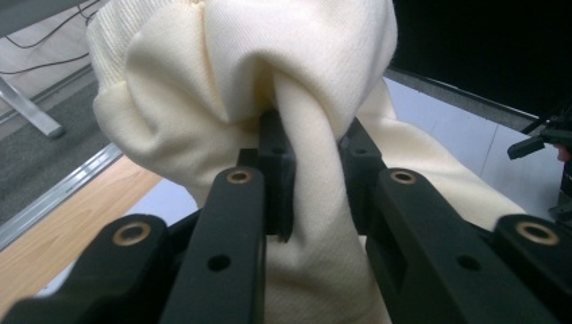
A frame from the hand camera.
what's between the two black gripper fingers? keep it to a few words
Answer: a fold of cream fabric
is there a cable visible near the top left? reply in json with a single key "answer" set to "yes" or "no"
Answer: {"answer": "yes"}
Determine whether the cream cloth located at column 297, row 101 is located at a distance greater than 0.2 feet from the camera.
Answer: Yes
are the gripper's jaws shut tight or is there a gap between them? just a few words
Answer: partly open, with a gap
